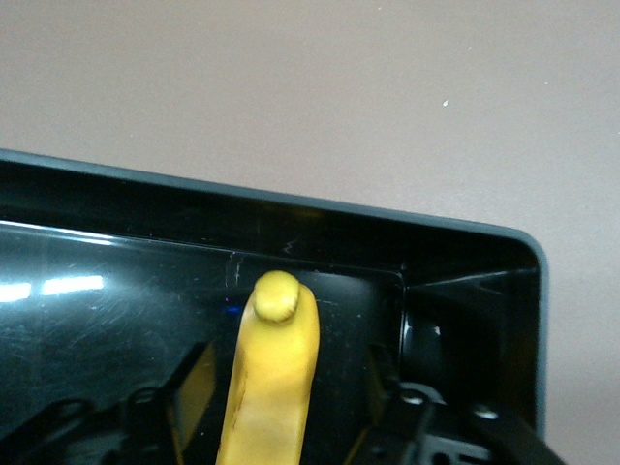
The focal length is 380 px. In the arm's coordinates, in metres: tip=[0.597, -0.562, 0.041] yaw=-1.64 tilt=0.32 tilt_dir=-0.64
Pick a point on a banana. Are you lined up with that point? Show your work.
Banana: pixel (276, 368)
Where the gripper would land: (289, 378)
Gap right in the image ≈ -0.006 m
Gap up in the image ≈ 0.007 m
Image right, in the arm's axes = (cos(yaw), sin(yaw)) = (cos(-1.64), sin(-1.64)) = (-0.069, -0.998)
Image up, in the arm's axes = (-sin(yaw), cos(yaw)) = (0.998, -0.069)
Move = gap right * image right + gap up * image up = -0.006 * (-0.069, -0.998) + 0.007 * (0.998, -0.069) = (0.007, 0.006) m
Goal = tip + move = (0.597, -0.562) + (0.007, 0.006) = (0.604, -0.556) m
Length of the move = sqrt(0.007^2 + 0.006^2) = 0.009 m
Lined up (within 0.02 m)? 0.009 < 0.02, so yes
